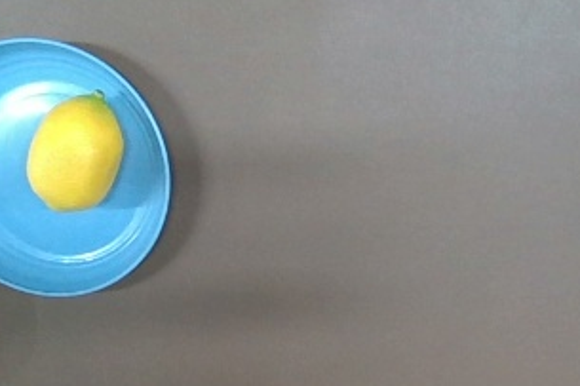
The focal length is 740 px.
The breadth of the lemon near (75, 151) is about 63 millimeters.
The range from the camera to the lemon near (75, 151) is 515 millimeters.
